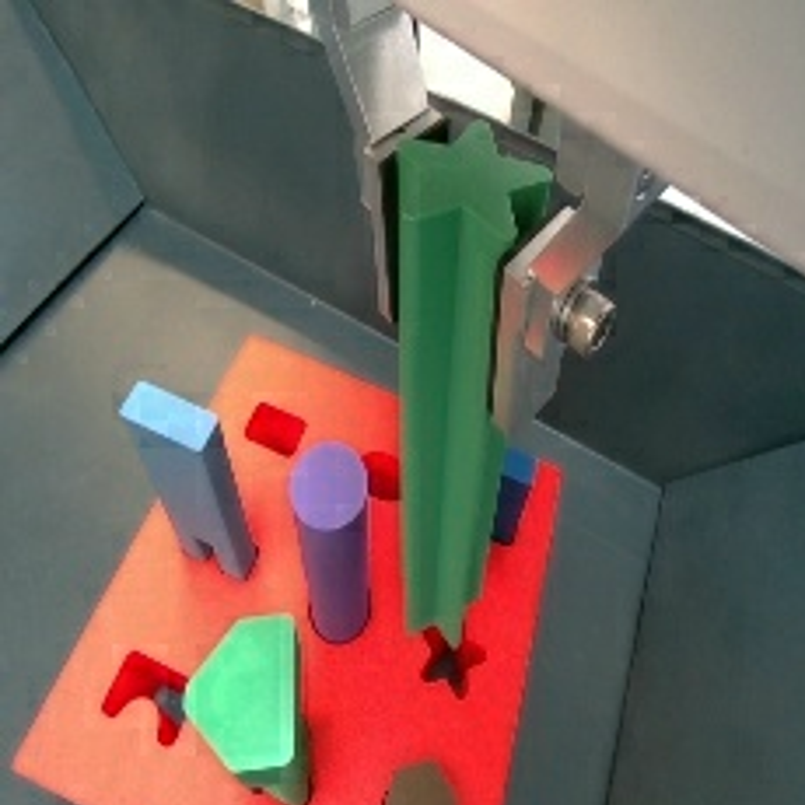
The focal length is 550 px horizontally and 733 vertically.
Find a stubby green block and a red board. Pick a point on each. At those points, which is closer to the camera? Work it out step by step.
Stubby green block: at (243, 698), depth ≈ 18.8 cm
Red board: at (369, 712), depth ≈ 28.7 cm
Comparison: 18.8 < 28.7
Closer to the camera: stubby green block
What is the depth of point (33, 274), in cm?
42.9
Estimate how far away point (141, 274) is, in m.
0.463
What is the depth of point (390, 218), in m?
0.137
